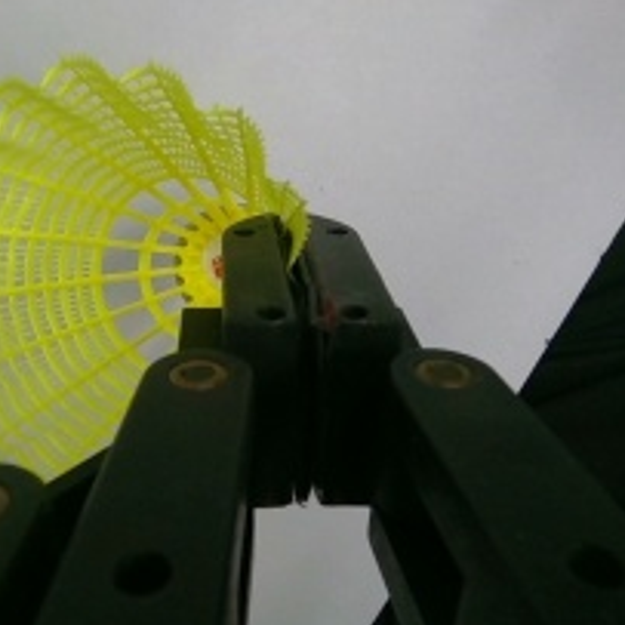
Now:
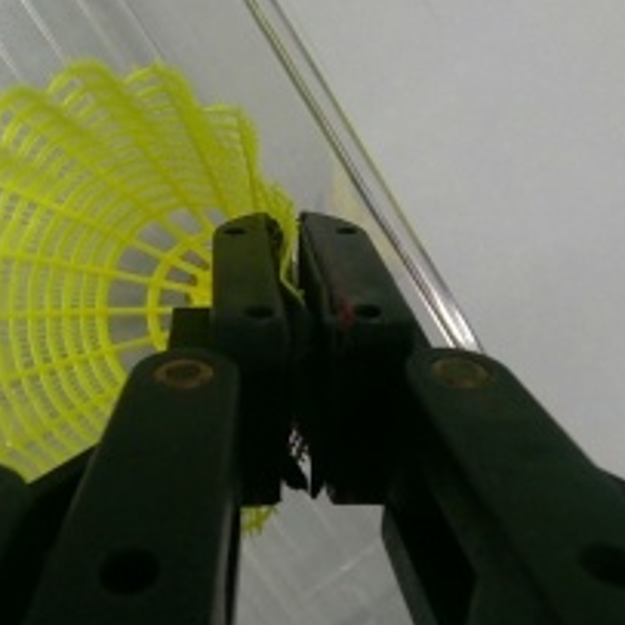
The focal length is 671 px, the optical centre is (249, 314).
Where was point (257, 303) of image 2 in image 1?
on the gripper
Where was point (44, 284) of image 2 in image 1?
moved
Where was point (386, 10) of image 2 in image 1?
out of view
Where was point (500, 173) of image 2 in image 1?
out of view
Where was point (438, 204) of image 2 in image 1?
out of view
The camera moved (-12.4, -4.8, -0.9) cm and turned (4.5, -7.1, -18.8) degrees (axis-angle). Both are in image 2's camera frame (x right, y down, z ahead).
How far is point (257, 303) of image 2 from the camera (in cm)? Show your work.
Same point in image 1: it moves with the camera, so can't triangulate
Depth ≈ 9.2 cm
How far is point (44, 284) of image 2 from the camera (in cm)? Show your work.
Same point in image 1: it moved, so can't triangulate
Depth ≈ 15.3 cm
